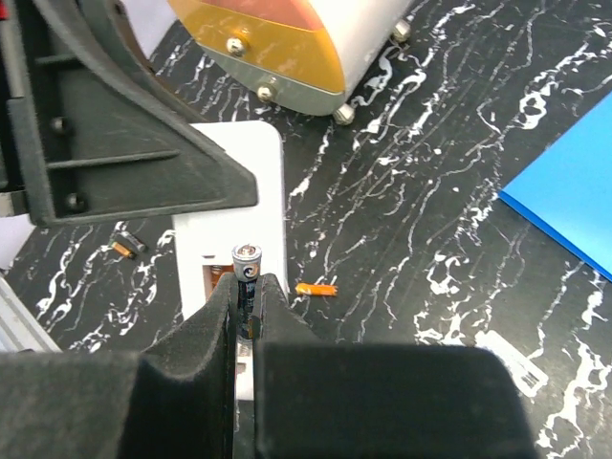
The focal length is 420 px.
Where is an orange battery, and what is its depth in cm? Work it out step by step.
Pixel: (305, 289)
Edges: (295, 288), (336, 291)
Span in the image = sqrt((336 - 295)^2 + (291 - 288)^2) = 41 px
Real span: about 4.4 cm
Depth = focal length * real span / span in the image = 420 * 4.4 / 41 = 45.1 cm
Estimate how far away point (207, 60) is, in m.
0.632
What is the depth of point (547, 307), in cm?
35.8
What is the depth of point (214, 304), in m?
0.109
